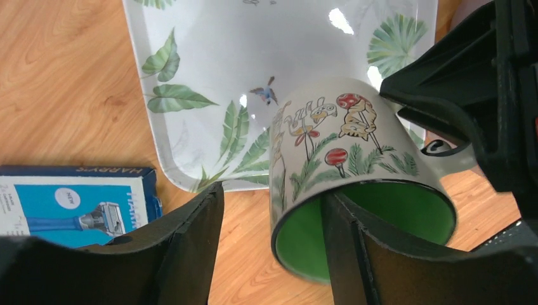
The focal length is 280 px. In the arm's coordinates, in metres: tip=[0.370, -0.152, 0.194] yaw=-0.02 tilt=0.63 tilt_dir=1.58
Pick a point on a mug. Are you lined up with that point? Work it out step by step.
Mug: at (344, 147)
Spot straight below the gripper: (271, 178)
Offset right in the image ≈ 0.039 m
Offset up in the image ≈ 0.022 m
Image right, in the arm's axes = (cos(yaw), sin(yaw)) = (cos(-0.02), sin(-0.02)) = (1.000, -0.020)
Image up, in the arm's axes = (-sin(yaw), cos(yaw)) = (0.020, 1.000)
Move = offset right · image right + offset up · image up = 0.039 · (1.000, -0.020) + 0.022 · (0.020, 1.000) = (0.039, 0.021) m
Target = tip + move = (0.370, -0.152) + (0.039, 0.021) = (0.409, -0.131) m
Distance to move = √(0.039² + 0.021²) = 0.044 m
Lined up (within 0.02 m)? 0.044 ≥ 0.02, so no
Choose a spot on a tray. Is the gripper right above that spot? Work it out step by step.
Tray: at (226, 53)
Spot straight below the gripper: (271, 178)
Offset right in the image ≈ -0.053 m
Offset up in the image ≈ 0.082 m
Image right, in the arm's axes = (cos(yaw), sin(yaw)) = (cos(-0.02), sin(-0.02)) = (1.000, -0.020)
Image up, in the arm's axes = (-sin(yaw), cos(yaw)) = (0.020, 1.000)
Move = offset right · image right + offset up · image up = -0.053 · (1.000, -0.020) + 0.082 · (0.020, 1.000) = (-0.051, 0.083) m
Target = tip + move = (0.370, -0.152) + (-0.051, 0.083) = (0.319, -0.069) m
Distance to move = √((-0.051)² + 0.083²) = 0.097 m
Lined up (within 0.02 m)? 0.097 ≥ 0.02, so no
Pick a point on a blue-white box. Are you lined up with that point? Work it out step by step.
Blue-white box: at (75, 206)
Spot straight below the gripper: (271, 178)
Offset right in the image ≈ -0.232 m
Offset up in the image ≈ -0.092 m
Image right, in the arm's axes = (cos(yaw), sin(yaw)) = (cos(-0.02), sin(-0.02)) = (1.000, -0.020)
Image up, in the arm's axes = (-sin(yaw), cos(yaw)) = (0.020, 1.000)
Move = offset right · image right + offset up · image up = -0.232 · (1.000, -0.020) + (-0.092) · (0.020, 1.000) = (-0.234, -0.087) m
Target = tip + move = (0.370, -0.152) + (-0.234, -0.087) = (0.136, -0.239) m
Distance to move = √((-0.234)² + (-0.087)²) = 0.250 m
Lined up (within 0.02 m)? 0.250 ≥ 0.02, so no
